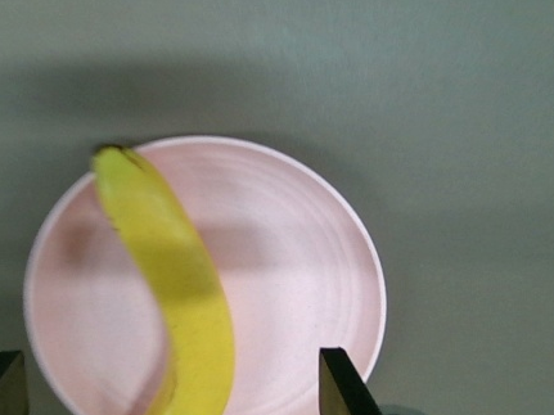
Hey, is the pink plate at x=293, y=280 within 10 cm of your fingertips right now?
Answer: Nope
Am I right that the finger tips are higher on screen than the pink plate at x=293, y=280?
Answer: Nope
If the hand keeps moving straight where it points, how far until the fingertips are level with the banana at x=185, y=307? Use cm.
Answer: 8.9
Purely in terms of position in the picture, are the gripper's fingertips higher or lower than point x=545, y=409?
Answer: Higher
